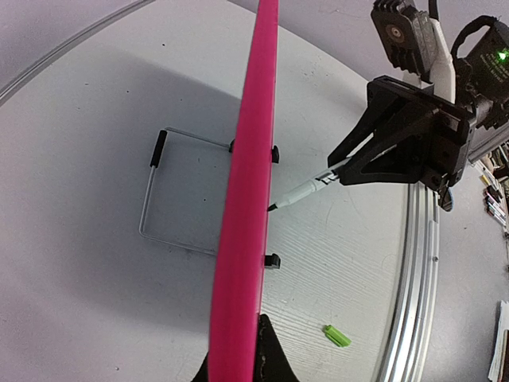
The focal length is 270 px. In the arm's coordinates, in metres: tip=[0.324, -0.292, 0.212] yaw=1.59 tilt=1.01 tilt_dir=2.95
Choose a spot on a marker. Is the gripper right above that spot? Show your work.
Marker: at (306, 189)
Spot straight below the gripper: (189, 325)
Offset right in the picture: about 0.052 m
Offset up in the picture: about 0.086 m
Picture right, in the arm's axes = (cos(yaw), sin(yaw)) = (cos(1.59), sin(1.59)) = (-0.019, 1.000)
Picture up, in the arm's axes = (-sin(yaw), cos(yaw)) = (-1.000, -0.019)
Move = offset right * picture right + offset up * picture up = 0.052 * (-0.019, 1.000) + 0.086 * (-1.000, -0.019) = (-0.087, 0.050) m
Target = tip + move = (0.324, -0.292) + (-0.087, 0.050) = (0.237, -0.242) m
Length of the move = sqrt((-0.087)^2 + 0.050^2) = 0.100 m
Lined up (within 0.02 m)? 0.100 >= 0.02, so no
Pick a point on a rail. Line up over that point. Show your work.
Rail: at (420, 270)
Spot straight below the gripper: (189, 325)
Offset right in the picture: about 0.383 m
Offset up in the picture: about 0.069 m
Picture right, in the arm's axes = (cos(yaw), sin(yaw)) = (cos(1.59), sin(1.59)) = (-0.019, 1.000)
Picture up, in the arm's axes = (-sin(yaw), cos(yaw)) = (-1.000, -0.019)
Move = offset right * picture right + offset up * picture up = 0.383 * (-0.019, 1.000) + 0.069 * (-1.000, -0.019) = (-0.076, 0.382) m
Target = tip + move = (0.324, -0.292) + (-0.076, 0.382) = (0.248, 0.090) m
Length of the move = sqrt((-0.076)^2 + 0.382^2) = 0.389 m
Lined up to begin with (within 0.02 m)? 0.389 >= 0.02, so no
